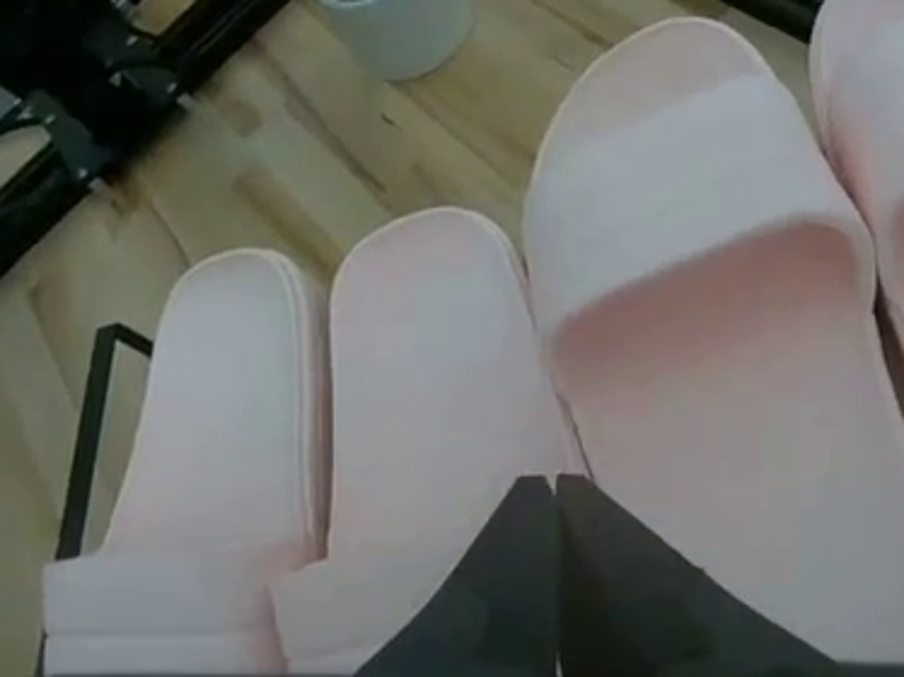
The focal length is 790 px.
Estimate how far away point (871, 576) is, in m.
0.191
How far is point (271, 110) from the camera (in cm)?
64.1
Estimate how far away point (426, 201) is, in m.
0.541
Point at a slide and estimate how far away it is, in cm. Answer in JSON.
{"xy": [699, 257], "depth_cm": 20.6}
